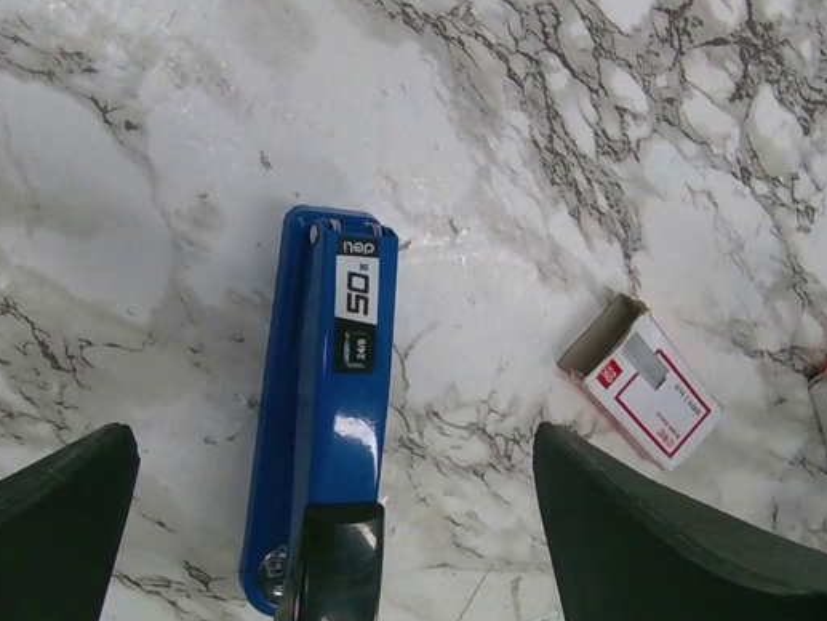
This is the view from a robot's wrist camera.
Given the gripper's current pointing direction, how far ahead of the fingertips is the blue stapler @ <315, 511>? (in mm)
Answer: 13
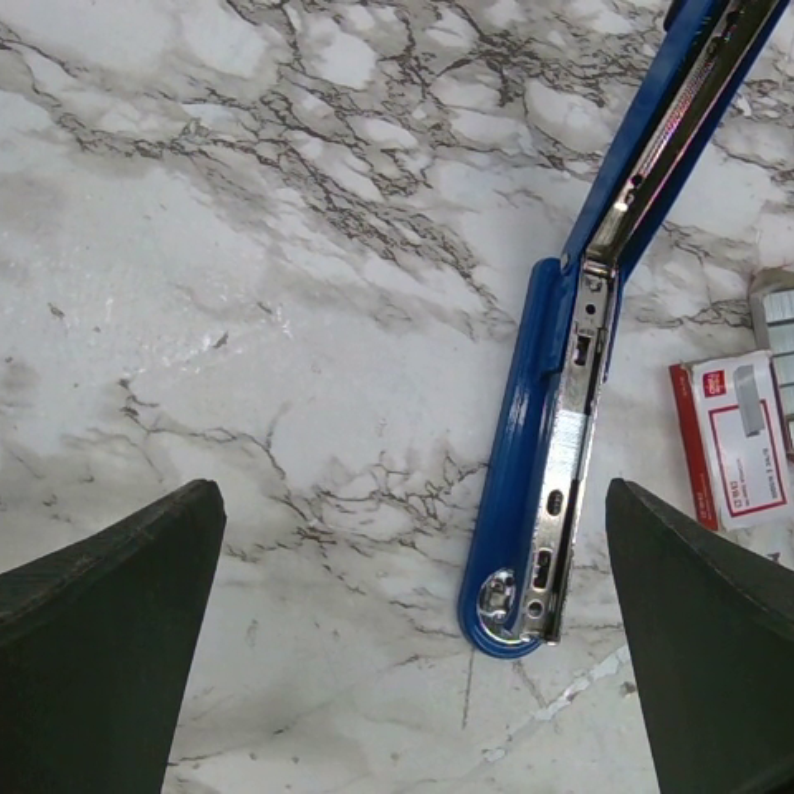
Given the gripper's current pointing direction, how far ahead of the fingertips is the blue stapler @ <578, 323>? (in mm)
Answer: 106
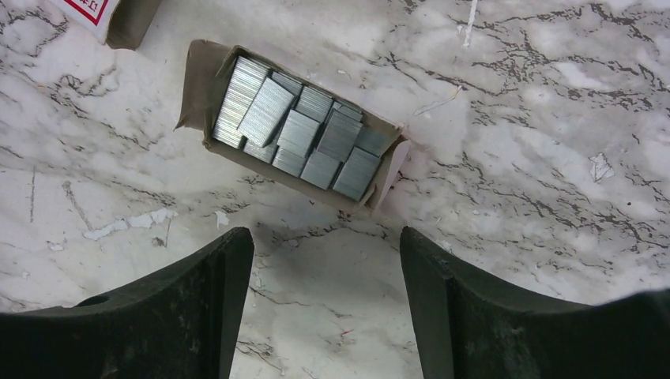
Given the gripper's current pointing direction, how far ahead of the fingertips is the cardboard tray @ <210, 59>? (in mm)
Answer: 45
